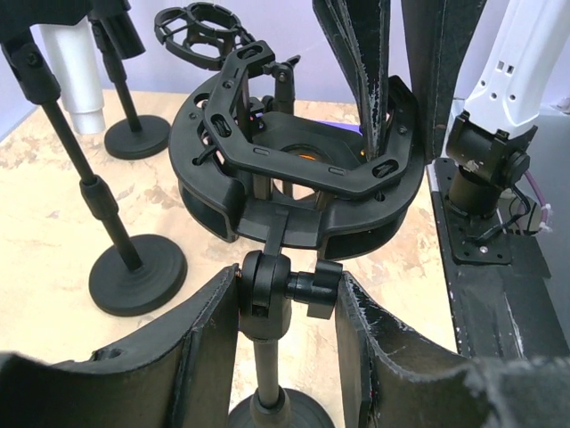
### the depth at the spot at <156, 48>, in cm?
about 73 cm

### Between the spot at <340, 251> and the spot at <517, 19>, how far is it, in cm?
about 33 cm

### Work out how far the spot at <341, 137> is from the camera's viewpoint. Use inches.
about 7 in

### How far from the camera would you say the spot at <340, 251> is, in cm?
about 15 cm

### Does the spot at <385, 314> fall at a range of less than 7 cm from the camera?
nope

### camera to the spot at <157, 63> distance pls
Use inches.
about 30 in

